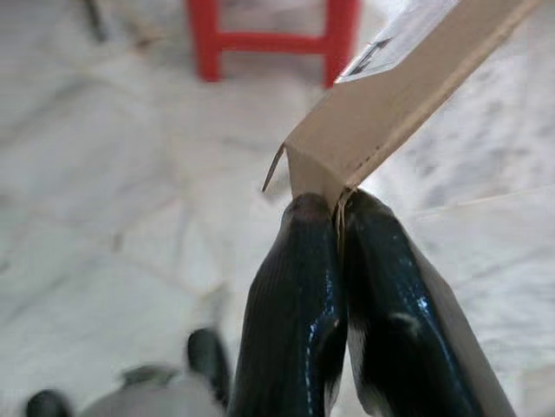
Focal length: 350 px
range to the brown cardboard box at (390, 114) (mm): 86
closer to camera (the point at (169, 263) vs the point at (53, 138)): point at (169, 263)
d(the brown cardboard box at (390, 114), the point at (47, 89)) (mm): 990
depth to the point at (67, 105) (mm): 838
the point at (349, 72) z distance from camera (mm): 141
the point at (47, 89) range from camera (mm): 845
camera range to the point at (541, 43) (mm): 919
